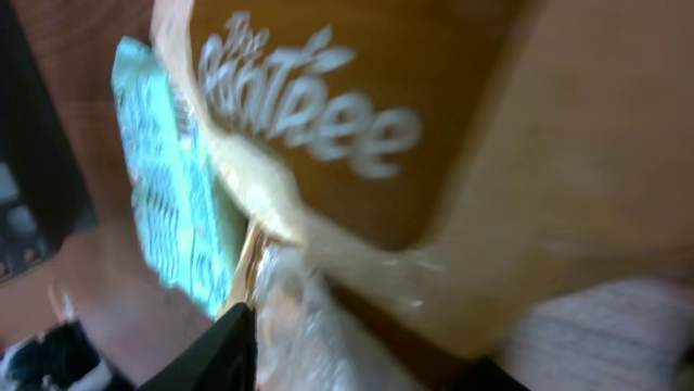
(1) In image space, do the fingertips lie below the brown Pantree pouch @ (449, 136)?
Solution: yes
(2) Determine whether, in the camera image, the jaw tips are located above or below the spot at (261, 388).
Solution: above
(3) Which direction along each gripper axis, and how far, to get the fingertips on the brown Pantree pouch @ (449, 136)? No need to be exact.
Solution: right by 1in, then up by 2in, then forward by 1in
